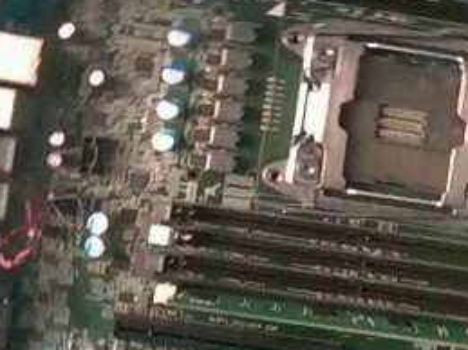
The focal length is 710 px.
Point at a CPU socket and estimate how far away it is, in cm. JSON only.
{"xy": [403, 109], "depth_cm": 28.9}
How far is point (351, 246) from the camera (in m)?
0.29
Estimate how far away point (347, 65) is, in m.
0.28
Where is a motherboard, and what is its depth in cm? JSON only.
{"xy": [351, 138], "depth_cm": 28.7}
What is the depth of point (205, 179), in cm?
28.9
